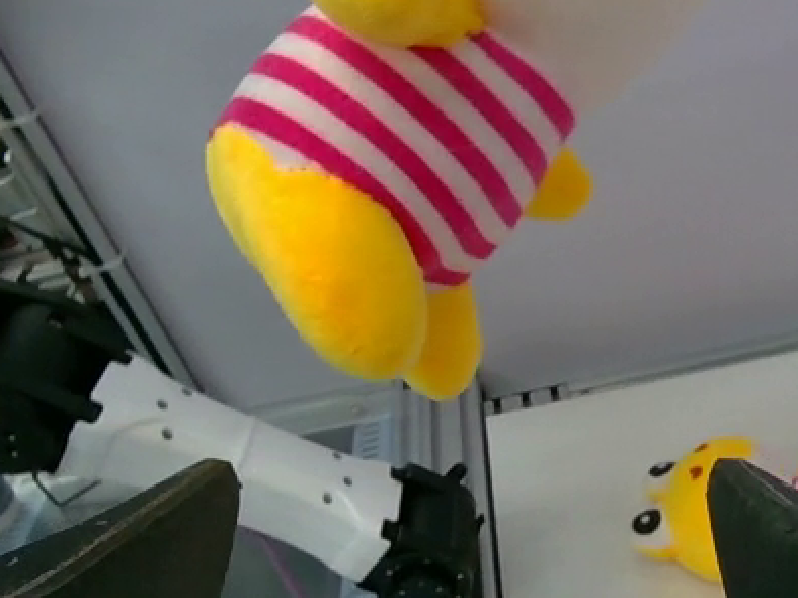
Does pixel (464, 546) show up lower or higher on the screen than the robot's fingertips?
Lower
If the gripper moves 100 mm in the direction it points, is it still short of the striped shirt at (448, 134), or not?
No
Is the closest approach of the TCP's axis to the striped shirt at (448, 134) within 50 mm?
Yes
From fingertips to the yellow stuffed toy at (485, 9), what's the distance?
~97 mm
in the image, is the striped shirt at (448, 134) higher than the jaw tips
Yes
